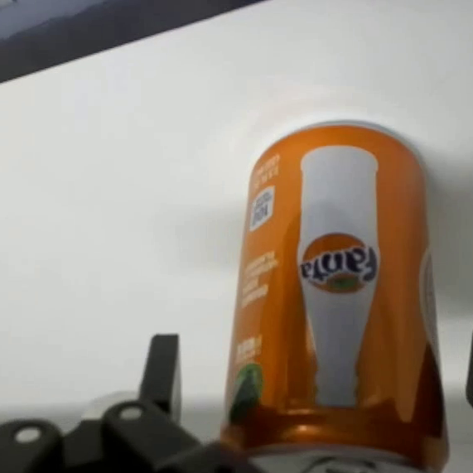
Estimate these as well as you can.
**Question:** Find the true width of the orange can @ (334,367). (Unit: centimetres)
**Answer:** 5 centimetres

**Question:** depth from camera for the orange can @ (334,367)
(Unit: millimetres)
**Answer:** 148 millimetres

